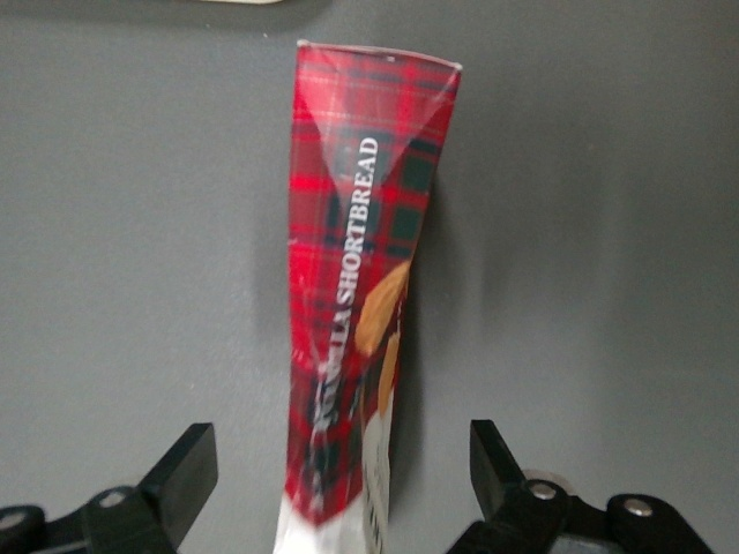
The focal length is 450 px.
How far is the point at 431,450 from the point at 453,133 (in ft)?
0.512

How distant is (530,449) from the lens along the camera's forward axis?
0.227m

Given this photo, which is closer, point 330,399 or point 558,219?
point 330,399

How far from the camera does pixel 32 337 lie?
0.723 ft

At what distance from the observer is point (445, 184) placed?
0.210 m

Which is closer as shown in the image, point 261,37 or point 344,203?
point 344,203

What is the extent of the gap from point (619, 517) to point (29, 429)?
0.264 m

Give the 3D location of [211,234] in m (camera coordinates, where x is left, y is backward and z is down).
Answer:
(0.077, -0.213, -0.023)

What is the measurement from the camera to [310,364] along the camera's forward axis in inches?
4.48

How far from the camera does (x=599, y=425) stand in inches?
8.89

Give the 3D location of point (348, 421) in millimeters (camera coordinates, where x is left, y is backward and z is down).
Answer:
(7, -120, 37)

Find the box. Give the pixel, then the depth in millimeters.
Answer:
(359,267), 108 millimeters

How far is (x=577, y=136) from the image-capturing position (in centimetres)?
20.6

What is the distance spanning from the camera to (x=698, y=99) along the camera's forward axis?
0.669ft

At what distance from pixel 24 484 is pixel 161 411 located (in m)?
0.083

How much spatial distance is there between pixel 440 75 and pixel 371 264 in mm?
47

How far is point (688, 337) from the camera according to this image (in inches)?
8.65

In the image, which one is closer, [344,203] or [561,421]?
[344,203]
